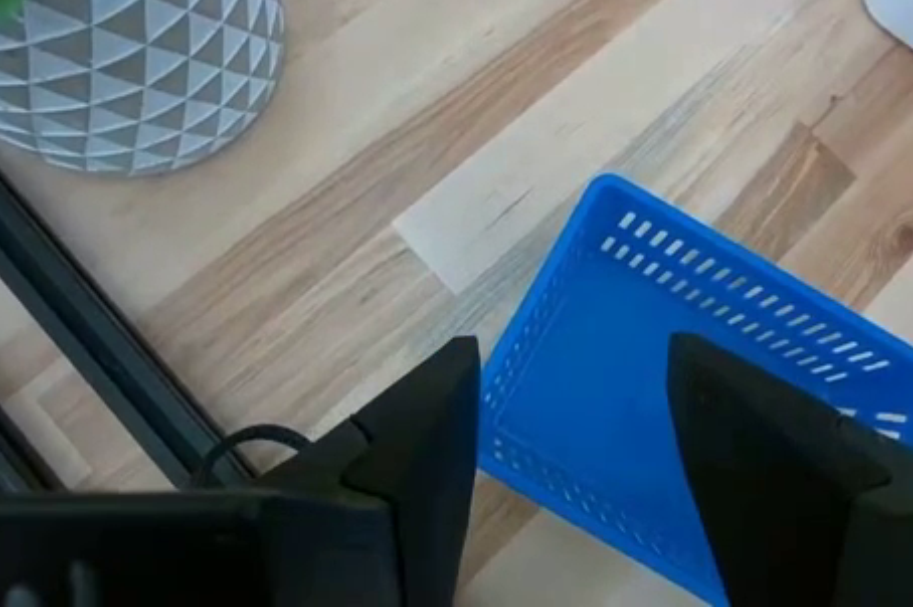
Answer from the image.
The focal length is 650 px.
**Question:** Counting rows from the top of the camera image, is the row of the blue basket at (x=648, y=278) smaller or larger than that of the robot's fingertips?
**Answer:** Smaller

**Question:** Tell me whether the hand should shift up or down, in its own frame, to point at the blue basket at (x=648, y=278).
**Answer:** Down

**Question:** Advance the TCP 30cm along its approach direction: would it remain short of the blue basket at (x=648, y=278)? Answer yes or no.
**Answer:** No

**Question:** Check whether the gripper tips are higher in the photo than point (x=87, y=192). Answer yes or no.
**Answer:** No

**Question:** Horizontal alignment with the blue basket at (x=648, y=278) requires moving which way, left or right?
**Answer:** Right

